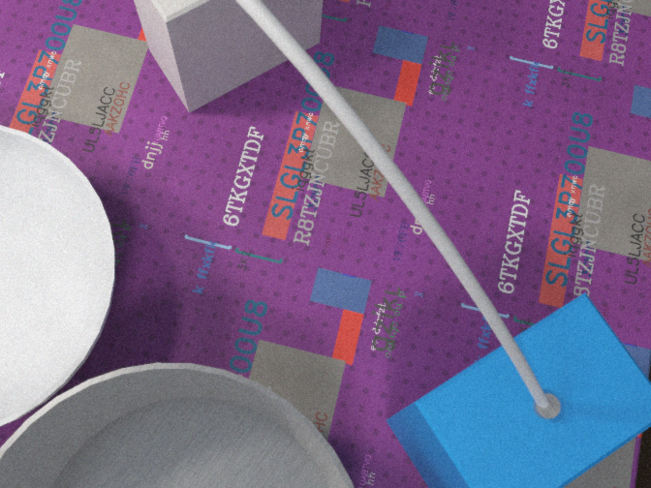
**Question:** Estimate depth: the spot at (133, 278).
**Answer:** 533 millimetres

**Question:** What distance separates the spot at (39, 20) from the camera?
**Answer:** 585 millimetres

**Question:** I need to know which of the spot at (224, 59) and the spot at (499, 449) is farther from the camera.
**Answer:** the spot at (224, 59)

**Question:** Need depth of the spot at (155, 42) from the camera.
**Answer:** 532 millimetres

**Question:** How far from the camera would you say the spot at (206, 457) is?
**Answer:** 499 millimetres

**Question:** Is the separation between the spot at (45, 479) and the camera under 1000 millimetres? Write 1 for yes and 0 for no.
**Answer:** 1

